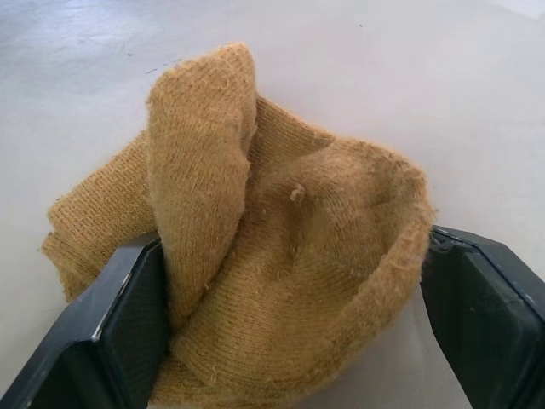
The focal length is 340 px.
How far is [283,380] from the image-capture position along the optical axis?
6.6cm

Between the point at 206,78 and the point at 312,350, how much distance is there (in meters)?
0.066

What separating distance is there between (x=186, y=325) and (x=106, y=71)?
0.428 ft

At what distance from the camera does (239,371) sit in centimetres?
7.0

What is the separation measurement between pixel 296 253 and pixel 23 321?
0.260ft

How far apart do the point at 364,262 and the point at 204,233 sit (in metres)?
0.037

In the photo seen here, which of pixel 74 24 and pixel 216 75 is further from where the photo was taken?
pixel 74 24

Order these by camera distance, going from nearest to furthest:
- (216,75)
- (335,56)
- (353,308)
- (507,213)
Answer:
(353,308)
(216,75)
(507,213)
(335,56)

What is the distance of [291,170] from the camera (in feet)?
0.314

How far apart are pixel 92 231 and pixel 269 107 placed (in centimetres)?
6.4

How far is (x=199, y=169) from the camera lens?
0.076m

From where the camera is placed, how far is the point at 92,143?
12.9 centimetres

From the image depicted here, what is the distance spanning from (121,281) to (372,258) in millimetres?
53

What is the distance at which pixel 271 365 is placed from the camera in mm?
69

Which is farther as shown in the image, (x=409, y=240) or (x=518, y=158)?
(x=518, y=158)

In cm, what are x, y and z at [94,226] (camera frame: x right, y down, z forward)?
(-4.6, 0.6, 8.8)

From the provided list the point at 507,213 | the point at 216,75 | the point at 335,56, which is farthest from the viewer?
the point at 335,56

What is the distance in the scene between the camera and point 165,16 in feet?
0.583

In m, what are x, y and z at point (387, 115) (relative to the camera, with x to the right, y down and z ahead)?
(0.047, -0.035, 0.132)

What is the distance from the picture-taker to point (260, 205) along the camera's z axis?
0.094 meters

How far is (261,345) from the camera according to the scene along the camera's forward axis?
0.236 feet

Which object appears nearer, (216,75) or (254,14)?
(216,75)

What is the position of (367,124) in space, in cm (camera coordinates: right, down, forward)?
(3.8, -3.1, 13.0)
